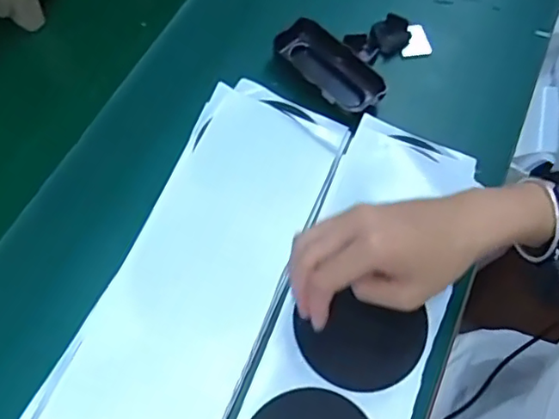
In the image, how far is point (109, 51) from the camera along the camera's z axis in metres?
0.61

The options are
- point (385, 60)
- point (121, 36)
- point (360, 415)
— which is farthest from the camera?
point (121, 36)

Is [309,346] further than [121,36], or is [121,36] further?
[121,36]

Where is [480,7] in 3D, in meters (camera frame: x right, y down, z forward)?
(0.209, -0.211, 0.564)

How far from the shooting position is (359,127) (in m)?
0.48

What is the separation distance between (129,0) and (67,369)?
0.40m

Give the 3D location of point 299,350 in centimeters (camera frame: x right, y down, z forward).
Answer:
(1.5, 9.6, 39.9)

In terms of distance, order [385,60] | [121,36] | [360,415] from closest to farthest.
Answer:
[360,415] → [385,60] → [121,36]

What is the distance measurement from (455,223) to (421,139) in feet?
0.45

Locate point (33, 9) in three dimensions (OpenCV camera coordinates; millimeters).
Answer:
(-223, -183, 531)

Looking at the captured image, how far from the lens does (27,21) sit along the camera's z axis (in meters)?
0.54

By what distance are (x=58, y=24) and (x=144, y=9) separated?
10.3cm

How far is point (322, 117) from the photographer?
49.6cm

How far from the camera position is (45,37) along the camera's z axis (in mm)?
571

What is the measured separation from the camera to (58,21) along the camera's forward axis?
0.57 metres

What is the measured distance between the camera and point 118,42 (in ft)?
2.03

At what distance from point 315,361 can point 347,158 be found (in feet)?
0.55

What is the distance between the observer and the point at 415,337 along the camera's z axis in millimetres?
398

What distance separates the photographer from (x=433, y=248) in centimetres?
35.0

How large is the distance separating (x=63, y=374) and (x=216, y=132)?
20.6 centimetres

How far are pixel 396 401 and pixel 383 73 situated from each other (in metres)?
0.31

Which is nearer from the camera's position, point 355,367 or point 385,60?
point 355,367
